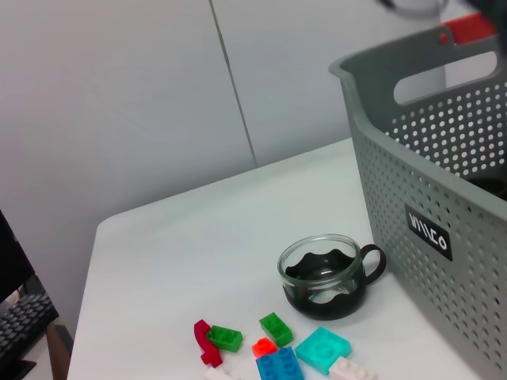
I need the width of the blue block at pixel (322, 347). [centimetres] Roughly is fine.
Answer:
I'd put it at 3 centimetres.
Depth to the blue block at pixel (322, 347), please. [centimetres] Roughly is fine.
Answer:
39 centimetres.
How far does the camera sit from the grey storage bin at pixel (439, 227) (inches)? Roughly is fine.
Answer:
The grey storage bin at pixel (439, 227) sits about 12 inches away.
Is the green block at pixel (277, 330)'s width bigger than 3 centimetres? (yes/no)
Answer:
No
